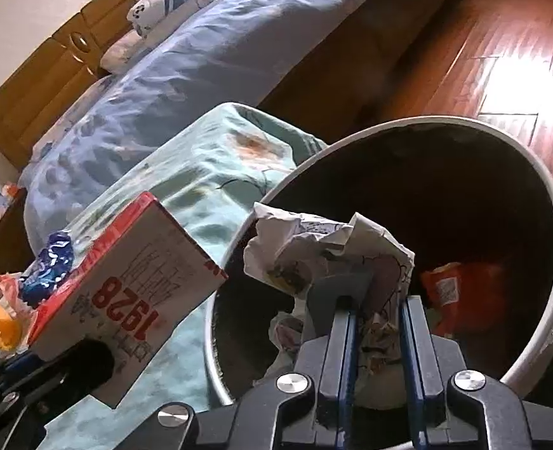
Operator: Find the depth of pixel (314, 115).
Robot: The camera depth at pixel (314, 115) is 0.895 meters.
Operator: How far into the scene is pixel (88, 2), counting from the camera?
Robot: By my estimate, pixel (88, 2) is 1.879 meters from the camera.
Operator: which one is more distant pixel (419, 241) or pixel (484, 321)
Robot: Of pixel (419, 241) and pixel (484, 321), the camera is farther from pixel (419, 241).
Operator: distance from camera to pixel (236, 213)?
Robot: Relative to the camera, pixel (236, 213) sits at a depth of 0.279 meters.
Operator: Report the depth difference of pixel (266, 201) with respect to pixel (190, 317).
Robot: The depth of pixel (266, 201) minus the depth of pixel (190, 317) comes out to 0.043 meters.
Operator: How far apart are pixel (266, 201) and pixel (314, 115) in real space, point to point?
Robot: Measured in 3D, the distance from pixel (266, 201) to pixel (314, 115) is 0.695 meters.
